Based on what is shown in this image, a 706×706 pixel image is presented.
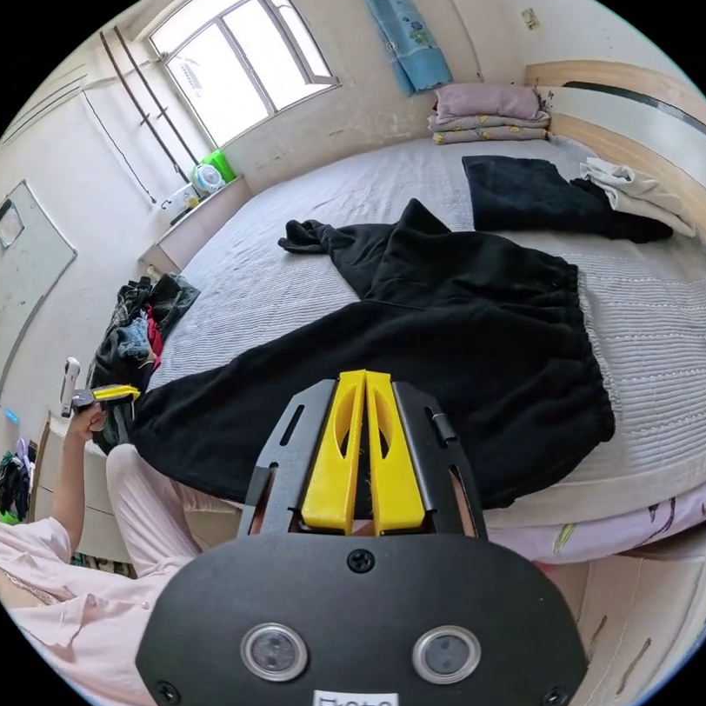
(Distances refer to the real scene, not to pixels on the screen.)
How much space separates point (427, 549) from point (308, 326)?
17.25 inches

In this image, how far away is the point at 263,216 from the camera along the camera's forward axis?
1.416 m

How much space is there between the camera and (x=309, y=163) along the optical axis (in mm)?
1972

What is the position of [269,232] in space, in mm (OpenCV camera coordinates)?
(-420, -599, 1104)

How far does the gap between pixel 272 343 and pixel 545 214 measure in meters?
0.677

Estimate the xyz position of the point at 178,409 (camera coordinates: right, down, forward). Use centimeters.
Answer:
(-43.7, 13.2, 51.1)

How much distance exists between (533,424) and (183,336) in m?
1.002

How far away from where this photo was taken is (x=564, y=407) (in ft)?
0.677

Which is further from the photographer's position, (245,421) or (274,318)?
(274,318)

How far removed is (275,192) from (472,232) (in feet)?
6.798

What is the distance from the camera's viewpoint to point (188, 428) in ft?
1.547

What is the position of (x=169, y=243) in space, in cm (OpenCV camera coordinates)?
(-148.2, -90.0, 156.1)

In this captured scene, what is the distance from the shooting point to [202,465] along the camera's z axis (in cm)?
39.3

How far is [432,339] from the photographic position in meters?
0.349

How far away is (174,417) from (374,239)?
67.0cm

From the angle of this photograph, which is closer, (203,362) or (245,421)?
(245,421)

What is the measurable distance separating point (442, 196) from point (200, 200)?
2.273 meters

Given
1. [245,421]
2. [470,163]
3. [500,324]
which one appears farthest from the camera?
[470,163]

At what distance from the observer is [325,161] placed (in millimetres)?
1934

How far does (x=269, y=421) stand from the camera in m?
0.391

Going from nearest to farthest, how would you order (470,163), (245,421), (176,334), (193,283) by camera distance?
1. (245,421)
2. (470,163)
3. (176,334)
4. (193,283)

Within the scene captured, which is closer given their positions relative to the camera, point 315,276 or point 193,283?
point 315,276

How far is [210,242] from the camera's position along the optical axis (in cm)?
163.5
